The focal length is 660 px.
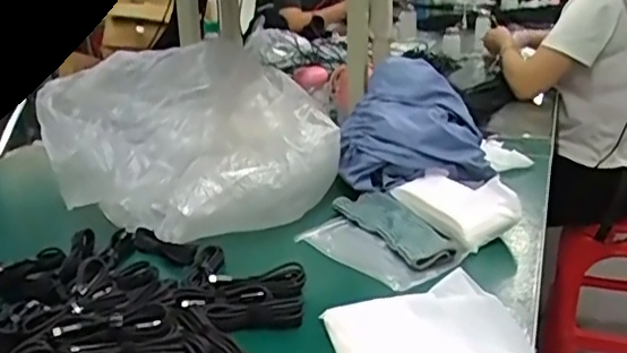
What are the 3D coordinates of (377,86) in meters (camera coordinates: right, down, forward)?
(0.101, -0.143, 1.038)

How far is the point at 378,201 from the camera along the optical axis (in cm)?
96.4

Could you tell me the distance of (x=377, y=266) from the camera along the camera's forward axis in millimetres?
813

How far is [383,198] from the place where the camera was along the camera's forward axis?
97.0cm

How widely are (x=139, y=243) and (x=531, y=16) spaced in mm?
1804

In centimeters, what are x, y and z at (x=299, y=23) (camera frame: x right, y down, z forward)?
(-5.0, -53.7, 229.3)

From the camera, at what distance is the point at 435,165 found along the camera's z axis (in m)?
0.967

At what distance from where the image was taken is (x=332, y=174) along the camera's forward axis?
1.016 m

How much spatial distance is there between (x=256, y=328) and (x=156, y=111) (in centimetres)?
51.5

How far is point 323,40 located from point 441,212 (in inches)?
55.46

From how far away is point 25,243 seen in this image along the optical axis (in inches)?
98.63

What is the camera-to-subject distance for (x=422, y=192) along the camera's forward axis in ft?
3.049

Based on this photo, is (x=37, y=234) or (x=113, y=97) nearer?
(x=113, y=97)

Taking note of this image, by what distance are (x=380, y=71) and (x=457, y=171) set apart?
21.9cm

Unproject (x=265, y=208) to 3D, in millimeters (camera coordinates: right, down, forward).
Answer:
(-65, 44, 890)

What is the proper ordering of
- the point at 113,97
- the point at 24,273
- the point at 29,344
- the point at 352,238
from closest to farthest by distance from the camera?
1. the point at 29,344
2. the point at 24,273
3. the point at 352,238
4. the point at 113,97

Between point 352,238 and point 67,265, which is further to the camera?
point 352,238

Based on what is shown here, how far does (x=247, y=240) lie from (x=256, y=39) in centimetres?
110.3

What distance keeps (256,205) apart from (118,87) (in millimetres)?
327

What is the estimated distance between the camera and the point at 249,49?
187.5 centimetres

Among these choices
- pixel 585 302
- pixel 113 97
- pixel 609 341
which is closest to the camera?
pixel 113 97

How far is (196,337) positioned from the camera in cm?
65.0
